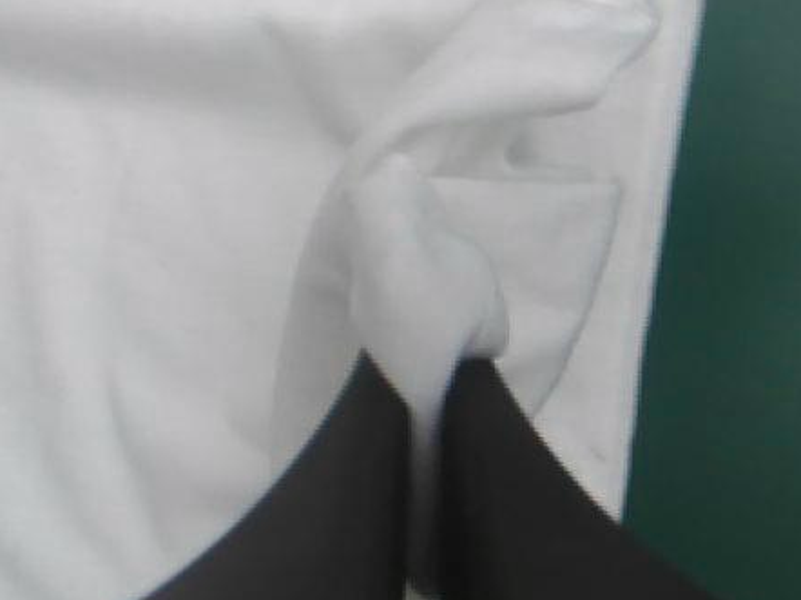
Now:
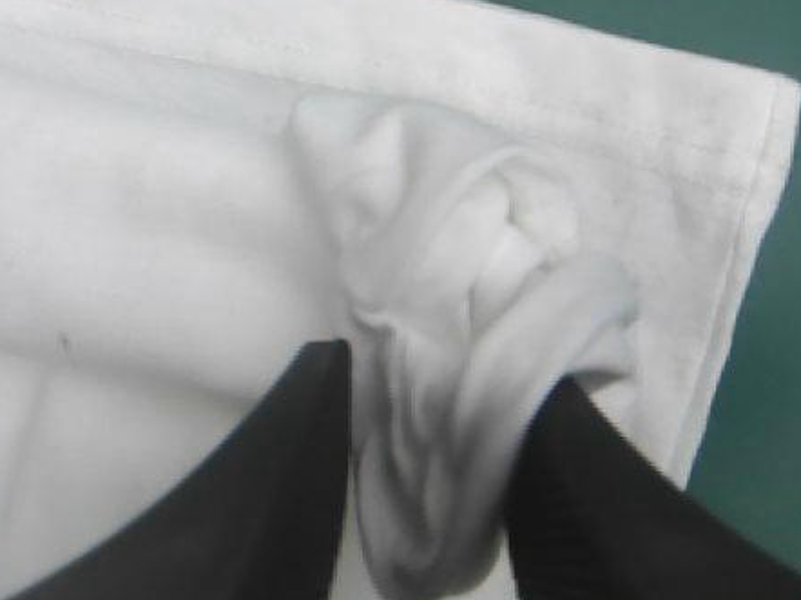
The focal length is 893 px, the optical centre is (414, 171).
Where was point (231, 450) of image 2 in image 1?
on the gripper
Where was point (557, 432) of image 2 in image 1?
on the gripper
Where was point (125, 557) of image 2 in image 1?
on the gripper
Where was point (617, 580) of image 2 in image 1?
on the gripper
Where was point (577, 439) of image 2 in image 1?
on the gripper
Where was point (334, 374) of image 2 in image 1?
on the gripper
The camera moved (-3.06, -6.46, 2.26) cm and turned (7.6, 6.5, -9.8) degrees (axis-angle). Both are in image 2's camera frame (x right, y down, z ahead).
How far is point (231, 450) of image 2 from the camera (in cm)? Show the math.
In image 1: it moves with the camera, so can't triangulate
Depth by eye: about 8.9 cm
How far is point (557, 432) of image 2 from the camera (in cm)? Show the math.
In image 1: it moves with the camera, so can't triangulate
Depth by eye: about 9.4 cm
